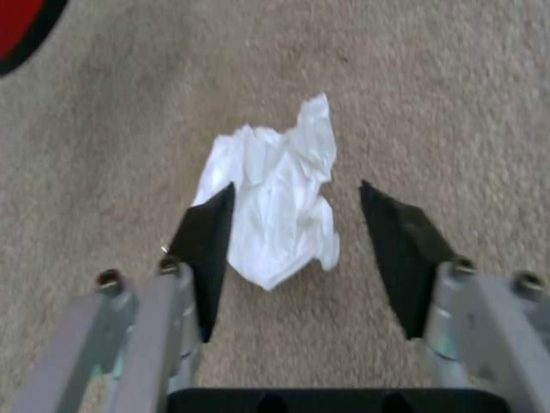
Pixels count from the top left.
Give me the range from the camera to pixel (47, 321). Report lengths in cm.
The depth of pixel (47, 321) is 20.3 cm.
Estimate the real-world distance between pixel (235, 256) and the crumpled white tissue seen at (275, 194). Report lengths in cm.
The 3D distance between pixel (235, 256) and the crumpled white tissue seen at (275, 194) comes to 3.4 cm.
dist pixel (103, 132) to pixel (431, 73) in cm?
Between pixel (103, 132) and pixel (431, 73), the distance is 25.5 cm.
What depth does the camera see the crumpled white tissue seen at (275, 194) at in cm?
The depth of the crumpled white tissue seen at (275, 194) is 15.3 cm.
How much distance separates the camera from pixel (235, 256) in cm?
From where the picture was taken, pixel (235, 256) is about 15.6 cm away.
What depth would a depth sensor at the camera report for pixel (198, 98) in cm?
Relative to the camera, pixel (198, 98) sits at a depth of 21.7 cm.
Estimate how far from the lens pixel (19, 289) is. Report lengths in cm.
Measured from the camera, pixel (19, 289) is 22.2 cm away.
